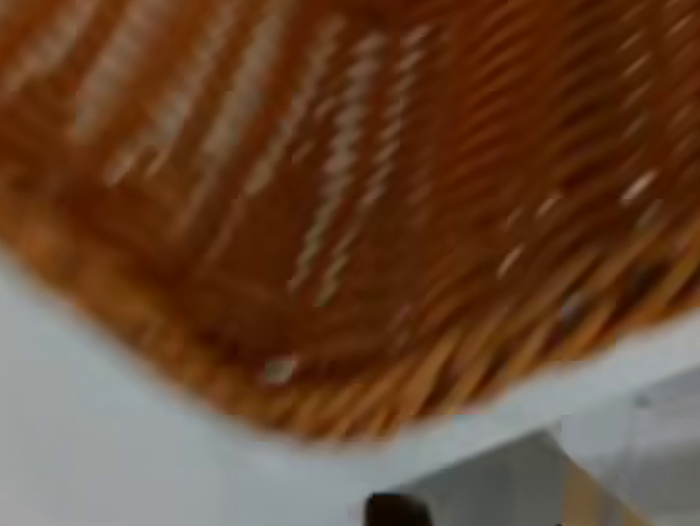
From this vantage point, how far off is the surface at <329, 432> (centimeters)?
about 20.2 centimeters

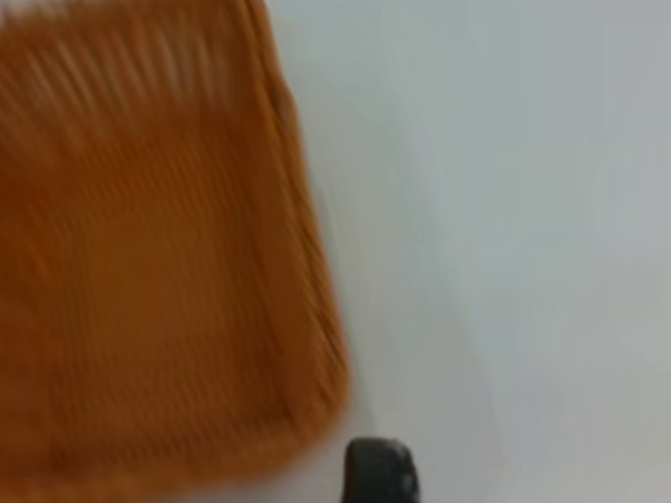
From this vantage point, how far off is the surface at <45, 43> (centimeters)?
about 61.1 centimeters

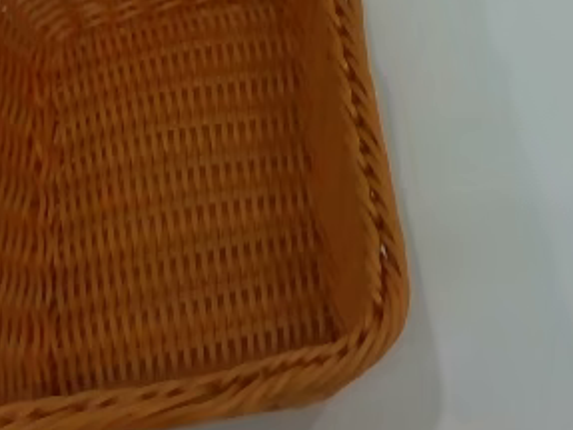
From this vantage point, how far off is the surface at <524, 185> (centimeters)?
about 54.2 centimeters

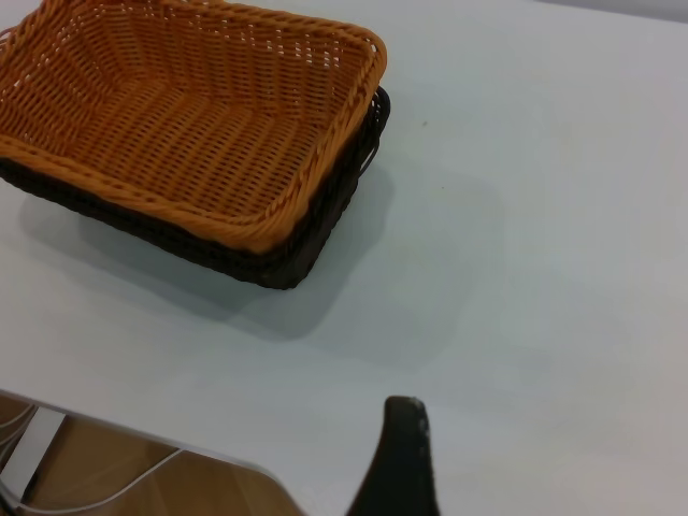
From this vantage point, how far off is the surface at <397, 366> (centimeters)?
about 50.1 centimeters

